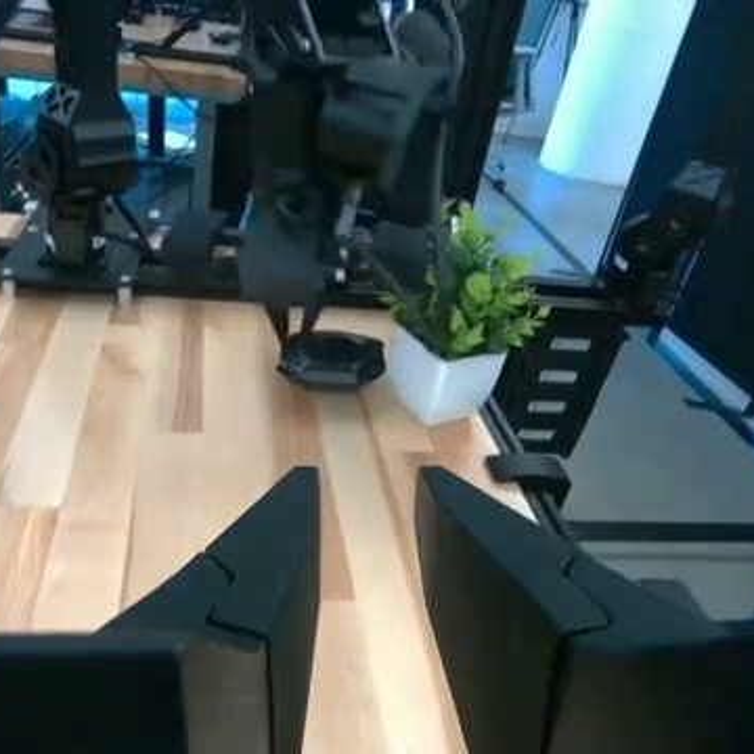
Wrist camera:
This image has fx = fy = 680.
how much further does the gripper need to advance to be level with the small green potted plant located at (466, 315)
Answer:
About 0.369 meters, forward only.
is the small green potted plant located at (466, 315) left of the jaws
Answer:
No.
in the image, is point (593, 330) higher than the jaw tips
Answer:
Yes.
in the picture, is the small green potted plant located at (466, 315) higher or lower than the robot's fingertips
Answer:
The small green potted plant located at (466, 315) is higher in the picture.
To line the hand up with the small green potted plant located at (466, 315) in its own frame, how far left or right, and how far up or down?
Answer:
Move the gripper 0.098 meters to the right and 0.063 meters down.
